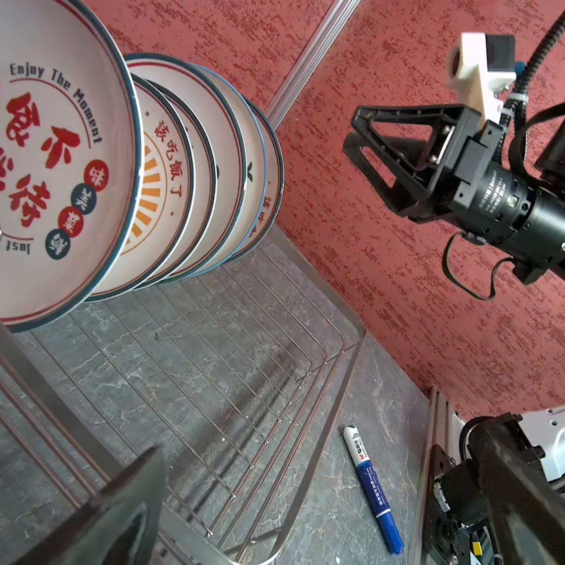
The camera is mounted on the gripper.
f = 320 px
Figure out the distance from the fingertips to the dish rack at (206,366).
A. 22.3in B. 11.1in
B
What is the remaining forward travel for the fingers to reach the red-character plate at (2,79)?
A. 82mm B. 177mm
B
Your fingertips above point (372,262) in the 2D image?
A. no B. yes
A
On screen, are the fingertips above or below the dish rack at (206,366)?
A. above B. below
B
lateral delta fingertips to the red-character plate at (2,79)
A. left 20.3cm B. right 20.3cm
A
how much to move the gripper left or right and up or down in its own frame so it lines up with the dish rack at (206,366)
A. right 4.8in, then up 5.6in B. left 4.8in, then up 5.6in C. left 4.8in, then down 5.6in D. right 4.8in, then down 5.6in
C
